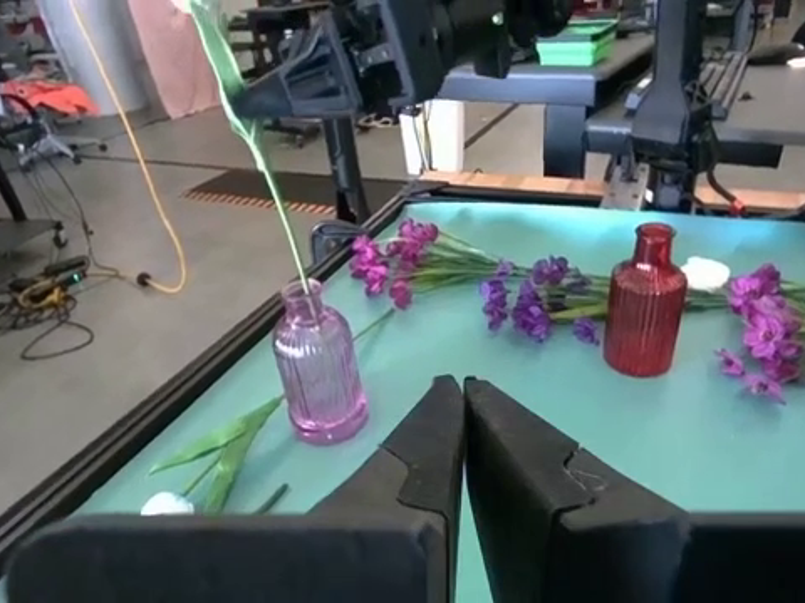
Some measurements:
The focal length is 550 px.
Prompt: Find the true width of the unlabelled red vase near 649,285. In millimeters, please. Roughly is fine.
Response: 58

